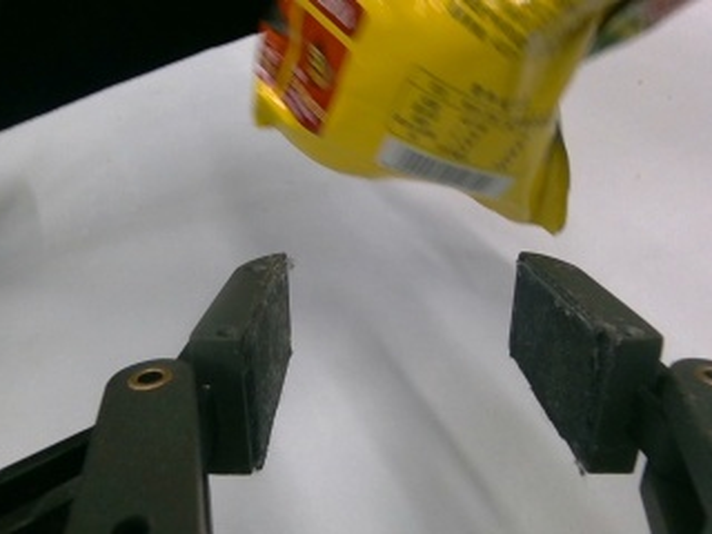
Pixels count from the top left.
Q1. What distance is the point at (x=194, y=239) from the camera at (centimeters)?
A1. 22.9cm, roughly.

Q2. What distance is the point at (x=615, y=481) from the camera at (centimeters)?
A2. 13.2cm, roughly.

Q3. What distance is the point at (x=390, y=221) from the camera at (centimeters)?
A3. 21.4cm, roughly.

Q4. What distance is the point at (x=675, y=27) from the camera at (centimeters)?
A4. 28.3cm, roughly.

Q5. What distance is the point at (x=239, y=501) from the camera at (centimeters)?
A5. 14.7cm, roughly.

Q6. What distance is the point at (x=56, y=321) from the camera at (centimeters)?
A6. 20.8cm, roughly.

